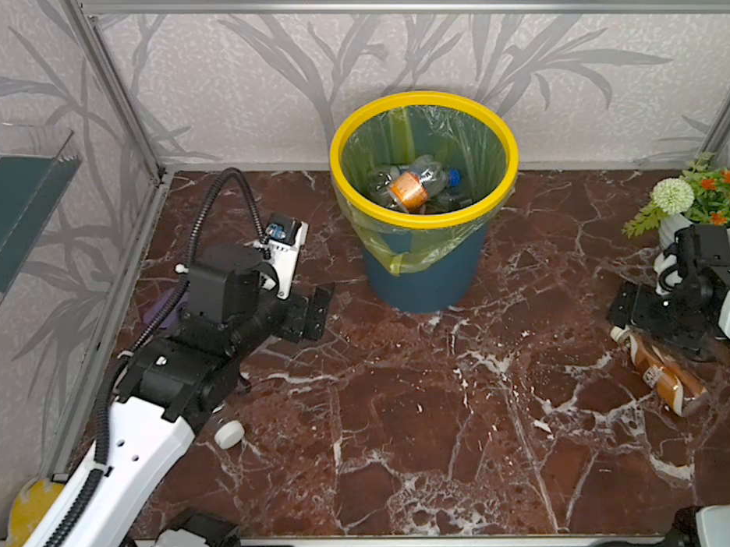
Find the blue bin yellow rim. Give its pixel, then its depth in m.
(418, 262), 0.825 m
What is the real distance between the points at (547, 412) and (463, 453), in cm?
14.8
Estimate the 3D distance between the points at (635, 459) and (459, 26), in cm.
76.9
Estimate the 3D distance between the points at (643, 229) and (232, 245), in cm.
73.4
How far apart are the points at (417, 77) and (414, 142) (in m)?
0.203
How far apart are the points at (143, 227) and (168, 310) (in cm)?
72.5
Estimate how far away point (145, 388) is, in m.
0.497
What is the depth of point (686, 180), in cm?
101.9
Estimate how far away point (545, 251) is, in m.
1.107
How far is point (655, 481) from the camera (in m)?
0.833
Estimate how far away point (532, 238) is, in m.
1.130
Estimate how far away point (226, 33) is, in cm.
103.8
